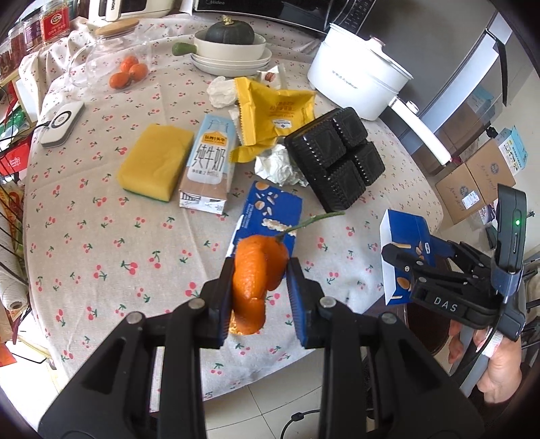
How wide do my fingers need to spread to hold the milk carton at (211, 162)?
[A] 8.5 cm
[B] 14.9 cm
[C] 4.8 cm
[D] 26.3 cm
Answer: C
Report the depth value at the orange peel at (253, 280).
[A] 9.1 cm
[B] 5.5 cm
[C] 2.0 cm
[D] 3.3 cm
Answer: A
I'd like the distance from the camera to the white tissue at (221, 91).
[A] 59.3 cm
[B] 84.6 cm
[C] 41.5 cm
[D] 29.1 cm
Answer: D
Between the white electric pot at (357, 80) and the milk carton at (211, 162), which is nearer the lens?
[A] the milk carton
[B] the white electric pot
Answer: A
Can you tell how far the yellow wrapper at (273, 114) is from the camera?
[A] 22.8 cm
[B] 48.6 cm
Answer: A
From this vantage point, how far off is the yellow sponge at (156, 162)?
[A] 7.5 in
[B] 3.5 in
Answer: A
